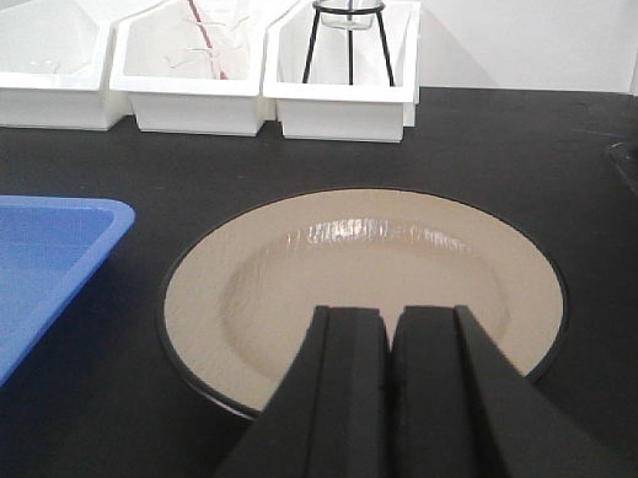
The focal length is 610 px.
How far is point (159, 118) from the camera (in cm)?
65.1
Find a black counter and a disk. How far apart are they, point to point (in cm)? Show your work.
Black counter: pixel (591, 150), depth ≈ 64.1 cm
Disk: pixel (369, 272), depth ≈ 39.4 cm
Difference in the image plane ≈ 24.4 cm
Depth difference = 64.1 - 39.4 = 24.7 cm
Straight-line distance = √(difference in the image plane² + depth difference²) = √(24.4² + 24.7²) = 34.7 cm
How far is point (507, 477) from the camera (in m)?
0.068
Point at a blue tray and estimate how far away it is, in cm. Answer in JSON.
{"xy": [48, 247], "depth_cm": 45.2}
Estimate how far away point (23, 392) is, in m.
0.330
